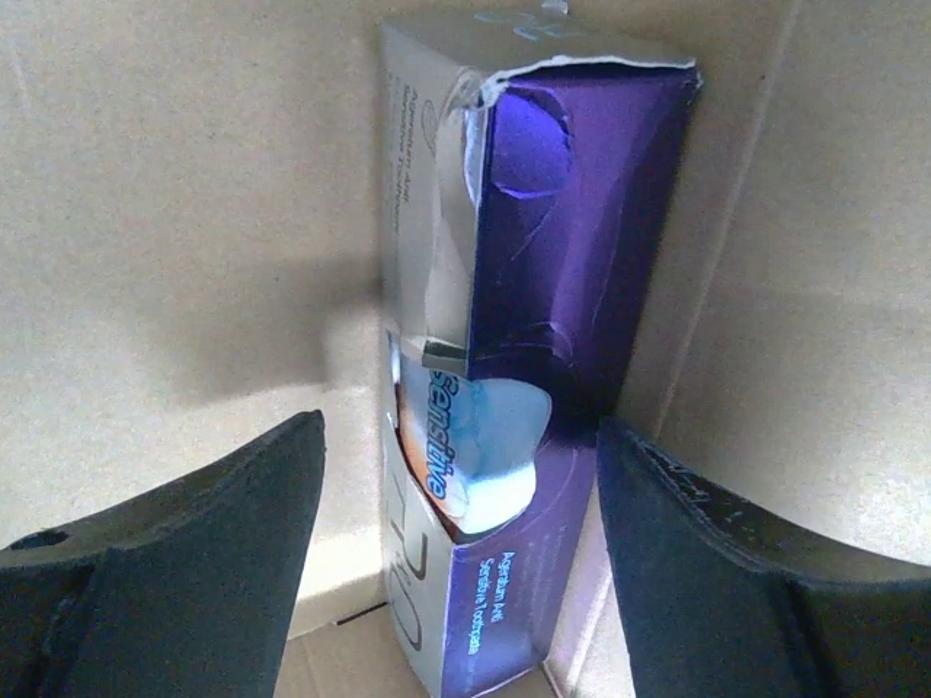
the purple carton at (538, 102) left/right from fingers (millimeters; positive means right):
+14
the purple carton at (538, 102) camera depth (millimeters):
93
